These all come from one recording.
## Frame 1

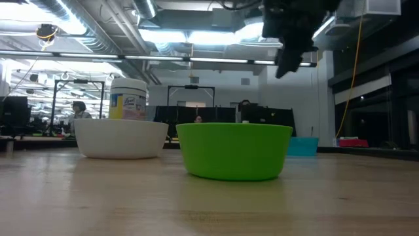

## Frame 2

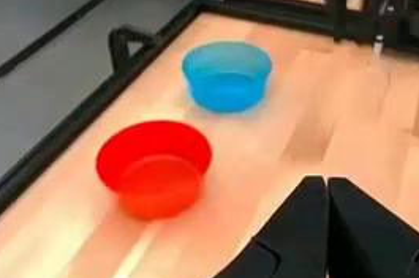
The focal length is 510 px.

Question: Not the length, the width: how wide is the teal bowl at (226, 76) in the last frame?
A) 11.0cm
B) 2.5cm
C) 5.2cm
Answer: A) 11.0cm

